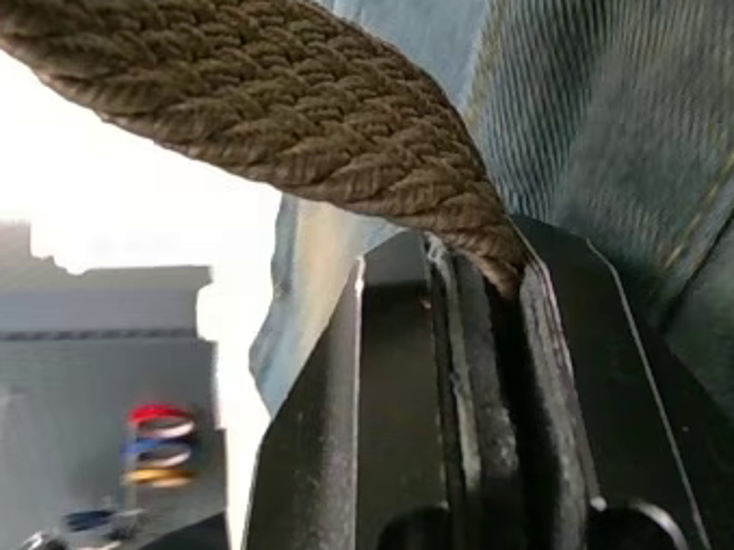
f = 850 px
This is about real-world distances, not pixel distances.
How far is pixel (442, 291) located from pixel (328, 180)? 1.5 centimeters
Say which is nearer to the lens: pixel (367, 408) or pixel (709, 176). Pixel (367, 408)
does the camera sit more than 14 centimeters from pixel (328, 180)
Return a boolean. False
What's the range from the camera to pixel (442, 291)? 7.4 centimeters
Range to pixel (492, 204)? 7.5 centimeters
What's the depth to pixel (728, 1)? 8.1 centimeters
